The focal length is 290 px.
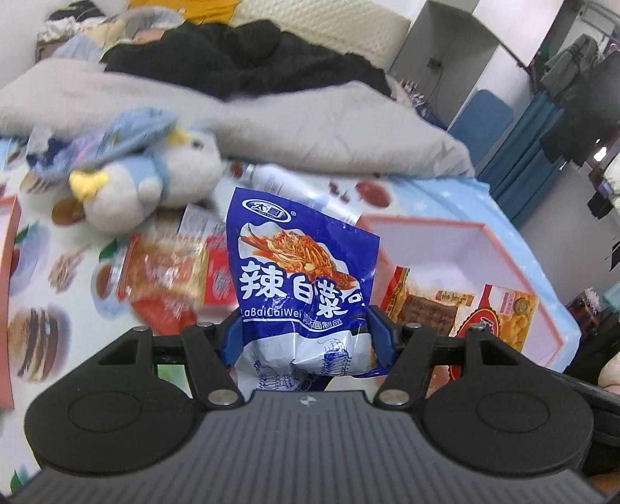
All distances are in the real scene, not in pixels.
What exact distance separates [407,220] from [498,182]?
232.8 centimetres

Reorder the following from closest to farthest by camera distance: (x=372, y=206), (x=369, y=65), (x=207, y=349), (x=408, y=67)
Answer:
(x=207, y=349) → (x=372, y=206) → (x=369, y=65) → (x=408, y=67)

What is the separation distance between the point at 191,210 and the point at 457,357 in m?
0.355

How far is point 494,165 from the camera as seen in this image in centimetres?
214.6

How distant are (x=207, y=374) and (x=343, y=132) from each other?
650 millimetres

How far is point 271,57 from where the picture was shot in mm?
697

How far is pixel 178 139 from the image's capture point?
368mm

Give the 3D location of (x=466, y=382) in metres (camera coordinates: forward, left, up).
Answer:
(0.060, -0.040, -0.035)

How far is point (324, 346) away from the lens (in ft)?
0.417

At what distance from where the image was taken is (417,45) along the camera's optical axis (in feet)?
5.437

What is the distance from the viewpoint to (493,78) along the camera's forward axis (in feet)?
4.856

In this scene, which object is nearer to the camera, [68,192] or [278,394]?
[278,394]

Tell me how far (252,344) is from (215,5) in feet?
5.683

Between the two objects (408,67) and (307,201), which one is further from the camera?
(408,67)

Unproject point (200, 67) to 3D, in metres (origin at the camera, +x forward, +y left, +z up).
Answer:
(0.545, 0.252, 0.407)

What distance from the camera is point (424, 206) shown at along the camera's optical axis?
2.281 feet

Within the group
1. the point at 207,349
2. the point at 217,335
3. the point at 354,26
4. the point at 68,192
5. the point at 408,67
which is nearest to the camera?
the point at 207,349

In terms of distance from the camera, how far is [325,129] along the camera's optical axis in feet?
2.046

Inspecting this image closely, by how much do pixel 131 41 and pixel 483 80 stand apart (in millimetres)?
2048

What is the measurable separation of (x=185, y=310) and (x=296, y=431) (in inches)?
11.38

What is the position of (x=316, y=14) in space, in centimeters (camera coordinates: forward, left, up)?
(137.8, -3.6, 141.4)

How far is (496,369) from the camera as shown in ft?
0.205

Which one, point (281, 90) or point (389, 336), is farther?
point (281, 90)
